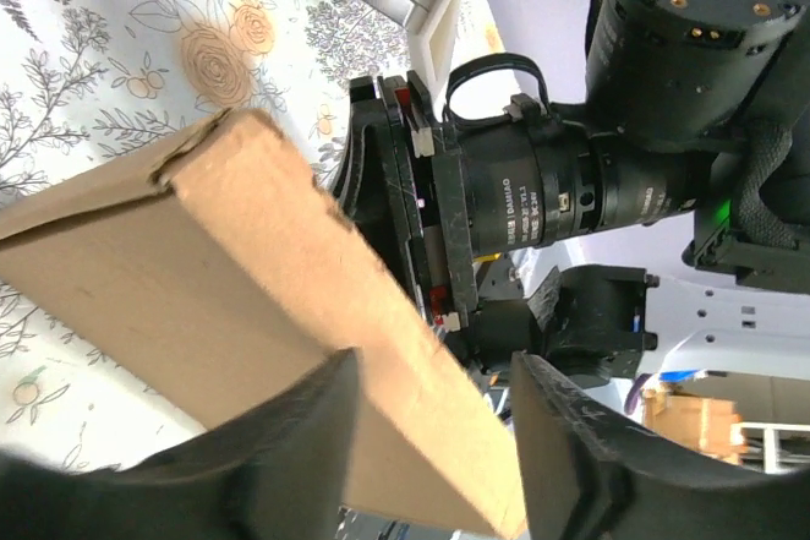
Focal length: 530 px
range to the box at (189, 254) from gripper tips: 0.070 metres
